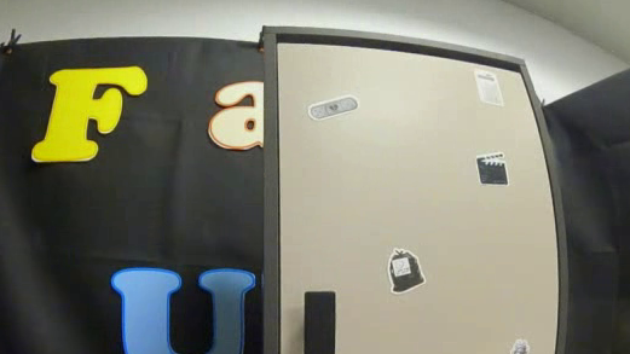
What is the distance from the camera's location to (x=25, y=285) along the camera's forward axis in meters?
0.632

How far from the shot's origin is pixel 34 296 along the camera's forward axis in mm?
634

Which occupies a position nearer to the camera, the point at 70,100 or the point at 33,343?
the point at 33,343

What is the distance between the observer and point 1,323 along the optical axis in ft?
1.916

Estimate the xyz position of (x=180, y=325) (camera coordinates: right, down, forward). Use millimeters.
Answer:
(-277, 348, 713)

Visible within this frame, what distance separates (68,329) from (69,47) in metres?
0.846

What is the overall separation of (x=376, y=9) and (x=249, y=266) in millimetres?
1075

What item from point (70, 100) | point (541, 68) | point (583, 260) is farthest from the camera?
point (541, 68)

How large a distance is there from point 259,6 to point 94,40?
20.73 inches

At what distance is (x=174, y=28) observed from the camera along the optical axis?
1.045 m

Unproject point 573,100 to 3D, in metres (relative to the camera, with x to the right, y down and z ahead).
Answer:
(1.060, -0.401, 1.303)

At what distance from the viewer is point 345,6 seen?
4.021 feet

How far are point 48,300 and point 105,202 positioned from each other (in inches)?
11.14

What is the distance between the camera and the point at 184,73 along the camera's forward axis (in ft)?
3.123

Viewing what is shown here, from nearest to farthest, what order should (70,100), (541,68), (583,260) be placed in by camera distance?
(70,100), (583,260), (541,68)

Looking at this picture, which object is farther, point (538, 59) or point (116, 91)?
point (538, 59)

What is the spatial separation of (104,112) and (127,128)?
0.079m

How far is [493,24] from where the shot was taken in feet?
4.569

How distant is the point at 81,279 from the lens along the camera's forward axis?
2.267ft

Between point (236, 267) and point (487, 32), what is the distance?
1.384m

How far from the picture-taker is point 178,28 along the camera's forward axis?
1048 mm

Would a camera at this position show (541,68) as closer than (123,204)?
No

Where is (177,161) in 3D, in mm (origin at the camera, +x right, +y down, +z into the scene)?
(-309, -47, 838)
